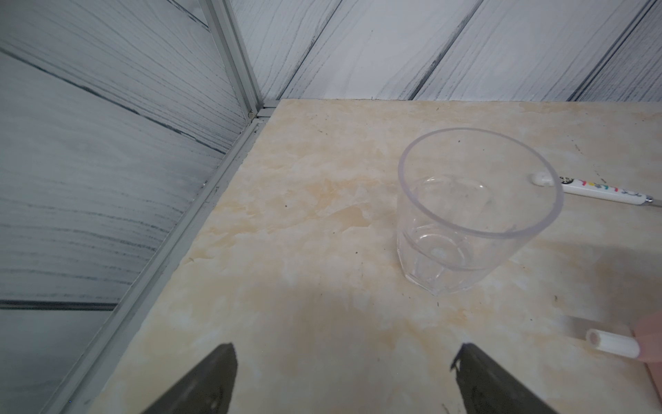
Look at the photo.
The spot at (582, 102) sits 14.1 in from the camera.
The depth of the spot at (196, 323) is 7.4 in.
Between the spot at (183, 102) and the spot at (217, 300), the lens is nearest to the spot at (217, 300).
The camera depth at the spot at (89, 184) is 9.5 in.
From where the picture was taken, the spot at (552, 50) is about 13.4 in away.
distance from the spot at (216, 351) to the spot at (183, 102) is roughly 14.9 in
From where the picture was taken, the spot at (216, 351) is about 3.3 in away.
